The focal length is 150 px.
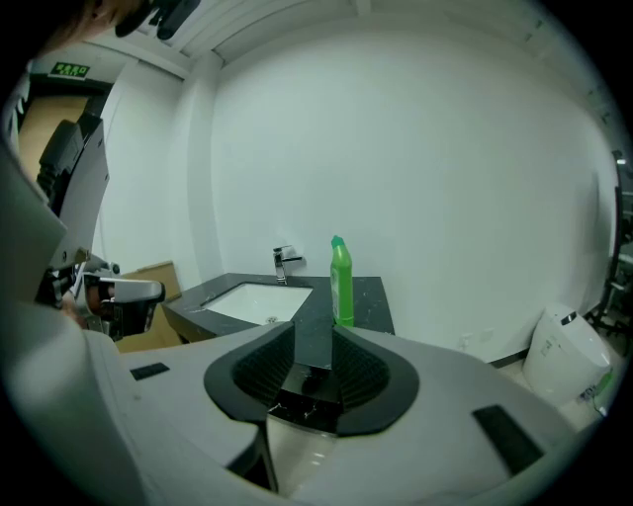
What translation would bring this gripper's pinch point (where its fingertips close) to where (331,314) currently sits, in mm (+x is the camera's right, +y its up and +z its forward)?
(58, -137, 321)

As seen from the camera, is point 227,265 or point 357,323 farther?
point 227,265

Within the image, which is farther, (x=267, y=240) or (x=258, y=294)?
(x=267, y=240)

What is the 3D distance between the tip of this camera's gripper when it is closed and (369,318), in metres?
0.345

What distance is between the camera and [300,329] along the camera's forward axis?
37.5cm

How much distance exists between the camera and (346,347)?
8.8 centimetres

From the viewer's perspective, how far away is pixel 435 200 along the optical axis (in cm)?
52.6

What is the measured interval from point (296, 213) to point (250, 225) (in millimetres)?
302

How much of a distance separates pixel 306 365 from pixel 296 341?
7.6 centimetres

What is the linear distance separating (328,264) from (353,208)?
297 millimetres

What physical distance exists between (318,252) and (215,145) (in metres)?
1.048

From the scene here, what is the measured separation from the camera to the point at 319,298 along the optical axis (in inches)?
21.11

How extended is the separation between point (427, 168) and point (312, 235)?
62.3cm

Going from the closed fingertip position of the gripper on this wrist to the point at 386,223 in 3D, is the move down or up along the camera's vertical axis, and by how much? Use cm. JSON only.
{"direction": "up", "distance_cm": 17.7}

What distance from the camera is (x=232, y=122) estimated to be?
0.734 metres

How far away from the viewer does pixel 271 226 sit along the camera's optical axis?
796mm

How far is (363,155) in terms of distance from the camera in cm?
58.7

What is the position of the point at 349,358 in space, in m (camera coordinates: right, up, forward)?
(0.023, -0.070, 0.084)

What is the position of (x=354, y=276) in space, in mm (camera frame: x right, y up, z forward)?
(195, -120, 712)

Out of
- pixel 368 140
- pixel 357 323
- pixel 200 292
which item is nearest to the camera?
pixel 357 323

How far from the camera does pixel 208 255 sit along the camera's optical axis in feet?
2.847

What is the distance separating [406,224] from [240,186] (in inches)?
36.14

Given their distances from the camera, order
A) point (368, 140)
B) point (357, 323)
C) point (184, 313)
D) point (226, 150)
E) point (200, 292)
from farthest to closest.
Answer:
point (226, 150) → point (200, 292) → point (368, 140) → point (184, 313) → point (357, 323)

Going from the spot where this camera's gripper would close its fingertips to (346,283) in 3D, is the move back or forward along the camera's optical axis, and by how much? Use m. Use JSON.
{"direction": "forward", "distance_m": 0.222}

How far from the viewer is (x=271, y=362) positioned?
0.081 meters

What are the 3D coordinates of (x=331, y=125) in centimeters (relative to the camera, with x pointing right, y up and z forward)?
(8.3, 61.5, 59.3)
